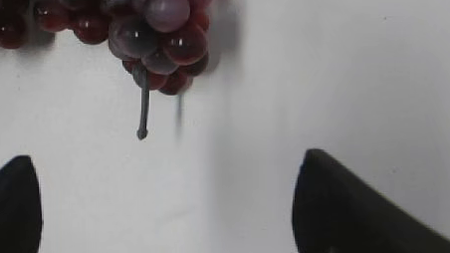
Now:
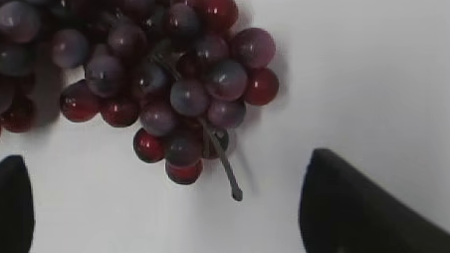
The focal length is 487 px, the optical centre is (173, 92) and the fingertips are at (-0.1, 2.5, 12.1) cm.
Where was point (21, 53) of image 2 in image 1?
out of view
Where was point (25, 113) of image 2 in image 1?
[16, 30]
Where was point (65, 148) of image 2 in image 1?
[55, 67]
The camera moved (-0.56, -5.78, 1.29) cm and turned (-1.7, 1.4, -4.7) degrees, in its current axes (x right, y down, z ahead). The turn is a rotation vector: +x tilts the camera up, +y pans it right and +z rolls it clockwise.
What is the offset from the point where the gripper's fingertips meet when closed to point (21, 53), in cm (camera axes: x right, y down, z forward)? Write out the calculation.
Match in image 1: out of view, so can't triangulate
Estimated depth ≈ 20.4 cm
Right of the camera = (x − centre x) × depth / focal length = (21 − 173) × 20.4 / 487 = -6.4 cm
Down from the camera = (y − centre y) × depth / focal length = (53 − 92) × 20.4 / 487 = -1.6 cm
From the fingertips = (right, down, depth) − fingertips = (-6.4, -1.6, 20.4) − (-0.1, 2.5, 12.1) = (-6.3, -4.1, 8.3) cm
Is that point where the fingertips would close? no
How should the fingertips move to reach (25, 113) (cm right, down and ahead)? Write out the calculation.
Match in image 1: (16, 30)
Lens distortion: small
Without the rotation = (16, 30) rotated by (1.7, -1.4, 4.7) degrees = (8, 1)
Disparity in y = 1 − 113 = -112 px
Pixels from centre = 1 − 92 = -91 px
Depth = (focal length × move down − pixels from centre × move ahead) / disparity = (487 × (-5.78) − (-91) × 1.29) / (-112) = (-2814.86 − (-117.39)) / (-112) = -2697.47 / (-112) = 24.1 cm
Right of the camera = (x − centre x) × depth / focal length = (25 − 173) × 24.1 / 487 = -7.3 cm
Down from the camera = (y − centre y) × depth / focal length = (113 − 92) × 24.1 / 487 = 1.0 cm
From the fingertips = (right, down, depth) − fingertips = (-7.3, 1.0, 24.1) − (-0.1, 2.5, 12.1) = (-7.2, -1.5, 12.0) cm
Is that point where the fingertips would close? no
